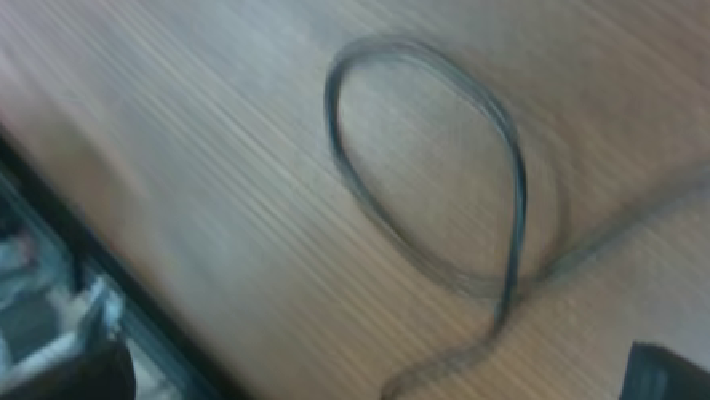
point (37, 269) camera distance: 0.43 meters
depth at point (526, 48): 0.15 meters
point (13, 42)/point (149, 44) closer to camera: Point (149, 44)
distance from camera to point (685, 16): 0.12 meters
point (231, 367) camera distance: 0.37 meters
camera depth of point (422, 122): 0.18 meters
